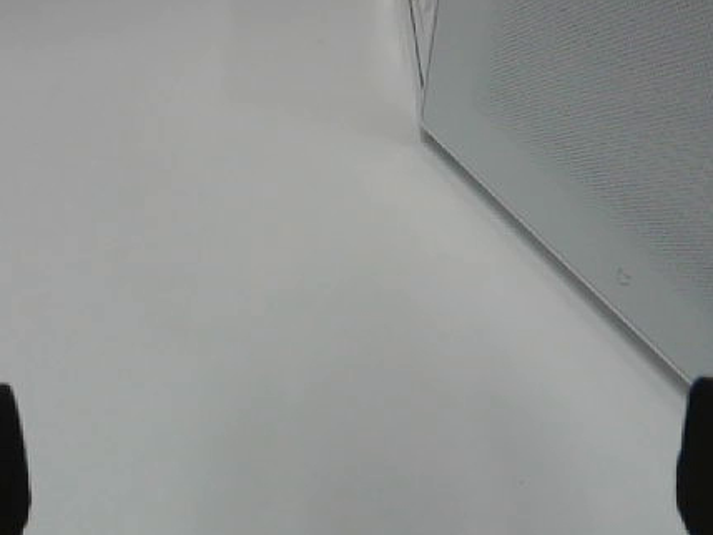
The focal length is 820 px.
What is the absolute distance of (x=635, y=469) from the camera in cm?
38.8

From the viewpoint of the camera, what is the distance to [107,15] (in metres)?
0.61

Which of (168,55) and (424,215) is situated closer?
(424,215)

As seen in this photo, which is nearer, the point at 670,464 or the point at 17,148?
the point at 670,464

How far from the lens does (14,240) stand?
18.28 inches

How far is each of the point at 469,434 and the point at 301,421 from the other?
8.0cm

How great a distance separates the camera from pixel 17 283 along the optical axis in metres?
0.45

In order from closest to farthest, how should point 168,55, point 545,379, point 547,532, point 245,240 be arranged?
point 547,532 → point 545,379 → point 245,240 → point 168,55

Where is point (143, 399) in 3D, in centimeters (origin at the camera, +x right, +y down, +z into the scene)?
(-10.3, 6.4, 40.1)

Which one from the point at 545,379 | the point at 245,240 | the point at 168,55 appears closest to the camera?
the point at 545,379

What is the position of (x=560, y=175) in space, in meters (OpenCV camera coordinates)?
(0.108, -0.049, 0.434)

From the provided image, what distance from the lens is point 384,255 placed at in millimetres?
467

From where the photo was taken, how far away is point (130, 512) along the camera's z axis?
36.5 centimetres

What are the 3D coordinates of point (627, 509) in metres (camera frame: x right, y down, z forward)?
(0.121, 0.108, 0.375)

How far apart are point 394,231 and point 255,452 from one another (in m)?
0.16

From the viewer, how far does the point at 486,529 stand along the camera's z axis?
0.37 meters

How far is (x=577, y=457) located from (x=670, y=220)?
11.9 cm

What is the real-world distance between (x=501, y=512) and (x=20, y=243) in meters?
0.30

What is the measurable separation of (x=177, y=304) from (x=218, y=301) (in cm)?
2.2

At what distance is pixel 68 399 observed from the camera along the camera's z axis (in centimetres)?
40.0

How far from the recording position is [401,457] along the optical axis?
38.6cm

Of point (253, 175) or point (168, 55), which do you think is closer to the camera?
point (253, 175)

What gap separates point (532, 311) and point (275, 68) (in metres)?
0.26
